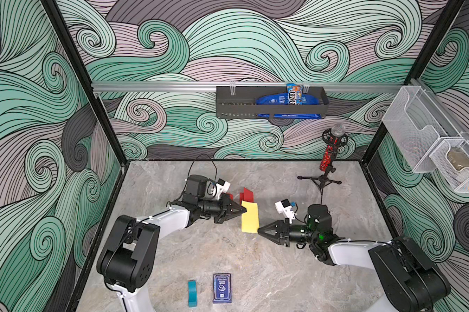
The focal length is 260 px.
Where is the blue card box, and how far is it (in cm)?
(222, 283), 84.6 cm
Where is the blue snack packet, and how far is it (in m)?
(294, 94), 0.917 m
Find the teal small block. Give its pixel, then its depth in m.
(192, 285), 0.840 m
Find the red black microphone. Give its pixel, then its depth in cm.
(335, 137), 96.9 cm
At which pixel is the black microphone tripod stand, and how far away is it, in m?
(321, 181), 1.077 m
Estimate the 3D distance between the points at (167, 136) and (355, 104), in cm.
82.5
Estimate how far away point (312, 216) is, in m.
0.722
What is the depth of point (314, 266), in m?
0.901
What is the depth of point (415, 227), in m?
0.951
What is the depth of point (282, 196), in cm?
110.5
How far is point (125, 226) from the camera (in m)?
0.518
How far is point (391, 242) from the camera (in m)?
0.531
